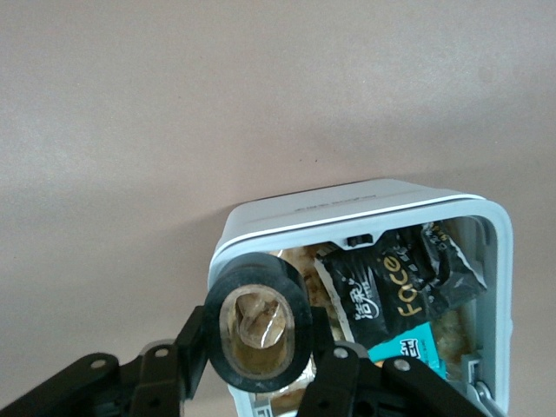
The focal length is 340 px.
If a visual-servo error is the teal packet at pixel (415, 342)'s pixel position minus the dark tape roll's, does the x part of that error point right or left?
right
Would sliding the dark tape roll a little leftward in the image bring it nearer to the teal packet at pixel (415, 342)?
no
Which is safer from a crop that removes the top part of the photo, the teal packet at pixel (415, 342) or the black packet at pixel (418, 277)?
the teal packet
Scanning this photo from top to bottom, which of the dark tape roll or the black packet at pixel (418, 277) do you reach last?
the dark tape roll
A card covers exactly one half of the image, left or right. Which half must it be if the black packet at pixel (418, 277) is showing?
left
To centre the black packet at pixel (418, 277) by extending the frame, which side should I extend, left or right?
right
